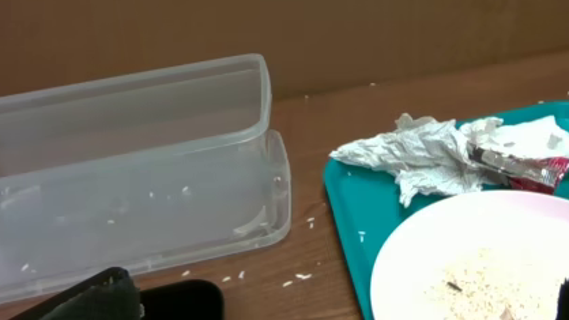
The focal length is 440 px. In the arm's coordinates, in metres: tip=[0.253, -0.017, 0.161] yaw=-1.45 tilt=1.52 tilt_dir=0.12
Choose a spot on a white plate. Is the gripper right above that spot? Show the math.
White plate: at (493, 218)
Where the gripper would land: below the image
Offset right in the image ≈ 0.094 m
Offset up in the image ≈ 0.192 m
Image right, in the arm's axes = (cos(yaw), sin(yaw)) = (cos(-1.45), sin(-1.45)) = (0.121, -0.993)
Image up, in the arm's axes = (-sin(yaw), cos(yaw)) = (0.993, 0.121)
Move = offset right * image right + offset up * image up = 0.094 * (0.121, -0.993) + 0.192 * (0.993, 0.121) = (0.202, -0.070) m
New position = tip + move = (0.253, -0.017) + (0.202, -0.070) = (0.455, -0.087) m
Distance to move = sqrt(0.202^2 + (-0.070)^2) = 0.214 m
Lined up (within 0.02 m)? 0.214 >= 0.02, so no
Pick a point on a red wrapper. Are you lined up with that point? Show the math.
Red wrapper: at (530, 174)
Where the gripper would land: below the image
Offset right in the image ≈ 0.128 m
Offset up in the image ≈ 0.220 m
Image right, in the arm's axes = (cos(yaw), sin(yaw)) = (cos(-1.45), sin(-1.45)) = (0.121, -0.993)
Image up, in the arm's axes = (-sin(yaw), cos(yaw)) = (0.993, 0.121)
Move = offset right * image right + offset up * image up = 0.128 * (0.121, -0.993) + 0.220 * (0.993, 0.121) = (0.234, -0.100) m
New position = tip + move = (0.253, -0.017) + (0.234, -0.100) = (0.487, -0.117) m
Distance to move = sqrt(0.234^2 + (-0.100)^2) = 0.254 m
Lined up (within 0.02 m)? 0.254 >= 0.02, so no
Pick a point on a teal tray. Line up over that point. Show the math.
Teal tray: at (369, 211)
Where the gripper would land: below the image
Offset right in the image ≈ 0.001 m
Offset up in the image ≈ 0.233 m
Image right, in the arm's axes = (cos(yaw), sin(yaw)) = (cos(-1.45), sin(-1.45)) = (0.121, -0.993)
Image up, in the arm's axes = (-sin(yaw), cos(yaw)) = (0.993, 0.121)
Move = offset right * image right + offset up * image up = 0.001 * (0.121, -0.993) + 0.233 * (0.993, 0.121) = (0.231, 0.027) m
New position = tip + move = (0.253, -0.017) + (0.231, 0.027) = (0.484, 0.010) m
Distance to move = sqrt(0.231^2 + 0.027^2) = 0.233 m
Lined up before the move (within 0.02 m)? 0.233 >= 0.02, so no
